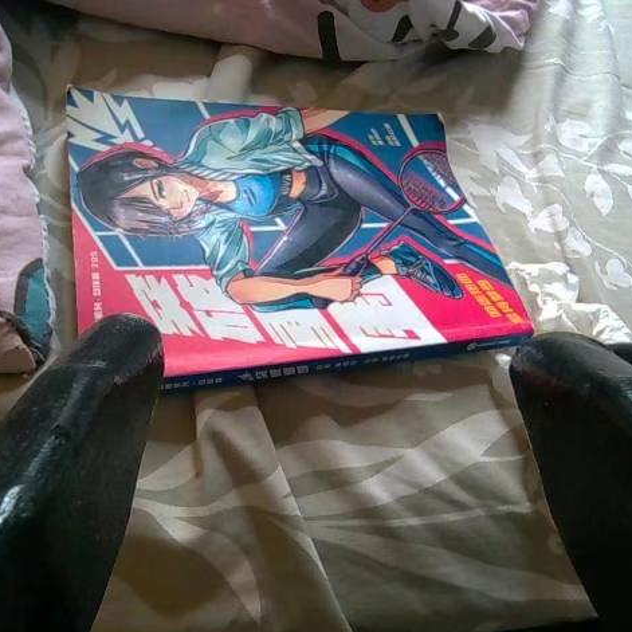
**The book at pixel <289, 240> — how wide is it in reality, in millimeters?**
201

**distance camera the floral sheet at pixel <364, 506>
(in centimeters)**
22.5

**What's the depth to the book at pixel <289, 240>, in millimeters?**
248

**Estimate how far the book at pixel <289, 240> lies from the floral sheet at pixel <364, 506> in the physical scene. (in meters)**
0.121

